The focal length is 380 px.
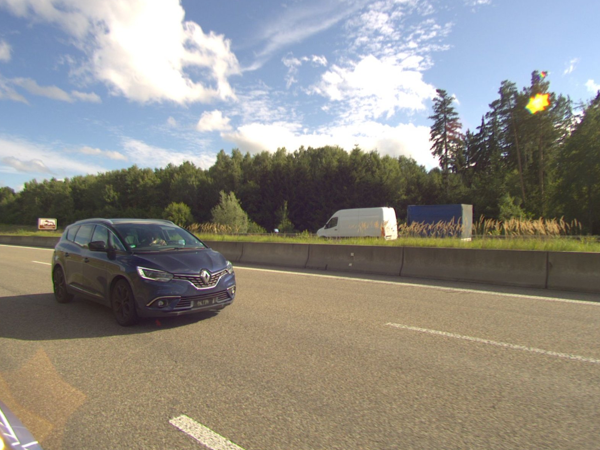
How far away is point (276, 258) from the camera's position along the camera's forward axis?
1402 centimetres

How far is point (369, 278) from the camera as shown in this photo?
10380 mm

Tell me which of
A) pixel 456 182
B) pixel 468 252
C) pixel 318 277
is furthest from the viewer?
pixel 456 182

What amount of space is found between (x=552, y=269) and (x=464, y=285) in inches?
73.2

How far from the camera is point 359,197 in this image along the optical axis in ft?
214

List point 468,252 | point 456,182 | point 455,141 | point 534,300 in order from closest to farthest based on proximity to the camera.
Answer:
point 534,300 < point 468,252 < point 455,141 < point 456,182

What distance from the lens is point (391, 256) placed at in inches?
435

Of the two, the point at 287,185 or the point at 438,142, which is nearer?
the point at 438,142

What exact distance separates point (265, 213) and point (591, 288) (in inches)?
2765

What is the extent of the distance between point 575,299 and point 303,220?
66010 millimetres

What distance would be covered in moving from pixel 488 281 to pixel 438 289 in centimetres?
142

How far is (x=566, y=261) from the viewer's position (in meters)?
8.28

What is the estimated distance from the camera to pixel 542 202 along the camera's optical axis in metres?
58.0

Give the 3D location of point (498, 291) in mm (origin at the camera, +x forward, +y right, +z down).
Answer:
(8248, 4317, 1391)

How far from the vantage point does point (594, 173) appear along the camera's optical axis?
47409mm

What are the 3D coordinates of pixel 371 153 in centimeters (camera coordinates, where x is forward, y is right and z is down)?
(7284, 1369, -1330)

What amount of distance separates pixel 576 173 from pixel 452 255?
49.3 metres

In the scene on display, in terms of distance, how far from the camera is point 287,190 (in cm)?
7394

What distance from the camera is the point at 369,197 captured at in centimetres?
6465

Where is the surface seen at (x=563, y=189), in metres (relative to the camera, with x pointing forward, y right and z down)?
(50.86, 35.30, -4.72)

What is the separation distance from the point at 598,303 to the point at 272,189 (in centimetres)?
7057

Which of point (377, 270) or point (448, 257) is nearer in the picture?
point (448, 257)
